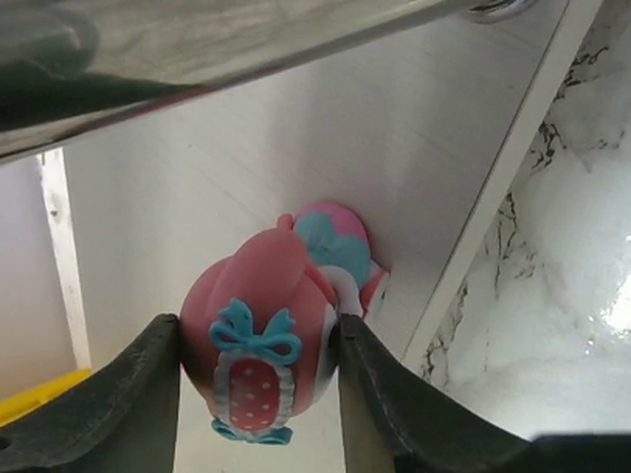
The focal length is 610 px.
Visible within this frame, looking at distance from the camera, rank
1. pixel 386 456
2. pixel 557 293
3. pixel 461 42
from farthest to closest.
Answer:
pixel 557 293 > pixel 461 42 > pixel 386 456

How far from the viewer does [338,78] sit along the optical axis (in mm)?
149

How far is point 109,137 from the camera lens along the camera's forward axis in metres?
0.248

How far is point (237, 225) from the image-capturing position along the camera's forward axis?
206 mm

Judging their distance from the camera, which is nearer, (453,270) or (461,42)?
(461,42)

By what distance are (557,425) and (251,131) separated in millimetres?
157

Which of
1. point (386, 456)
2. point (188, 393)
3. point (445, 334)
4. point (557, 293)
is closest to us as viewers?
point (386, 456)

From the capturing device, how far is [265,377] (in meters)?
0.128

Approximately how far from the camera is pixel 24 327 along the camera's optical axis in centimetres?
61.7

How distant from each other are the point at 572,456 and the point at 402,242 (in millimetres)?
120

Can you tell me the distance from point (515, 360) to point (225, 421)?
0.440ft

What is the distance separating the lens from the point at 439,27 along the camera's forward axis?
12.4 cm

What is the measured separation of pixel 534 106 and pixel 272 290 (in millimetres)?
63

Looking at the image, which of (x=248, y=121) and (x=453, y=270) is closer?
(x=453, y=270)

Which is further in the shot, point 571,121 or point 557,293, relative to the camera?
point 557,293

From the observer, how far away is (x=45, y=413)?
86mm

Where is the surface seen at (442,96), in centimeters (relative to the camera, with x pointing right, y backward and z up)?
(2.7, -13.1, 2.9)

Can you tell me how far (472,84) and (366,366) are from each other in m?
0.060

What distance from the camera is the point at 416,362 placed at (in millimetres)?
182

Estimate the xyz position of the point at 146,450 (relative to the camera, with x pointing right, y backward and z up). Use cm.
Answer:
(-2.9, -10.3, -3.7)

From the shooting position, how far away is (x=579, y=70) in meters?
0.172

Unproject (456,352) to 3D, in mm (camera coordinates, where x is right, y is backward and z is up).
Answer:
(57, -250, -48)

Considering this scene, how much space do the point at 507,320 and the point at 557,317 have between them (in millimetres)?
20
